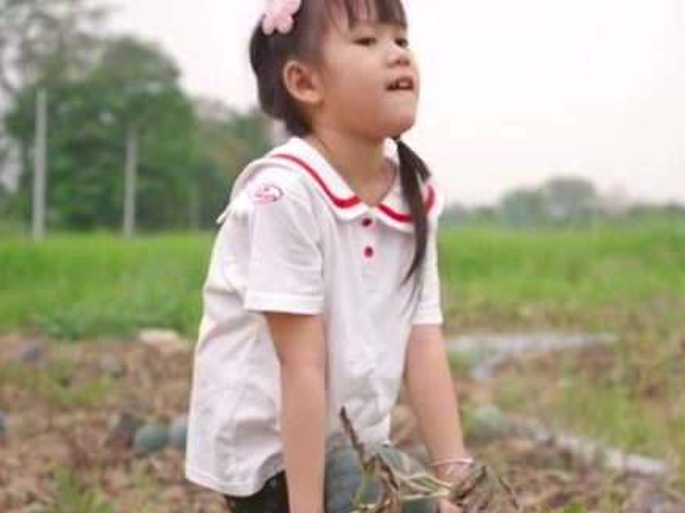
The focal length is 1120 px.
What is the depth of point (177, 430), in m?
3.783
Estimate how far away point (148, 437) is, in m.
3.770
